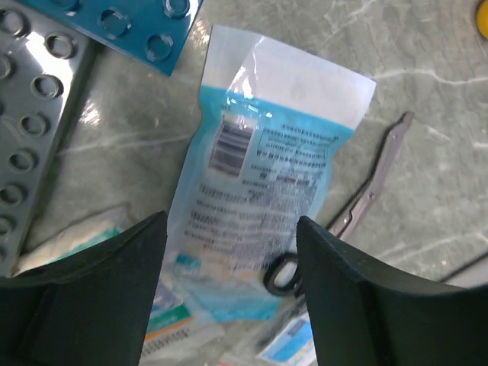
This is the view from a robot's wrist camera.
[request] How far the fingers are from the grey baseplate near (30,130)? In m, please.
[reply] approximately 0.093m
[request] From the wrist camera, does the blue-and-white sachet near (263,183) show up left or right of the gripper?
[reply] right
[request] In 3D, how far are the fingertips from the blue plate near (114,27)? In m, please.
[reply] approximately 0.094m
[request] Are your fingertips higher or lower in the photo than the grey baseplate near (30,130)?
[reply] lower
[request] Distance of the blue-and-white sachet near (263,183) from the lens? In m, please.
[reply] approximately 0.157m
